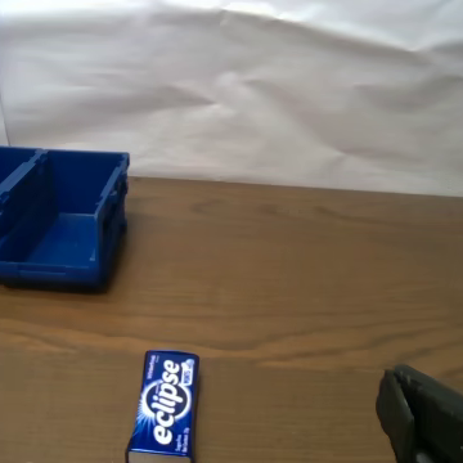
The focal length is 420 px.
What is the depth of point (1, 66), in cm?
54.5
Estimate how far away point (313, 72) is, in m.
0.531
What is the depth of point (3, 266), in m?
0.361
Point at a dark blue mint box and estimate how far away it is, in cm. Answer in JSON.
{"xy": [161, 441], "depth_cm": 24.2}
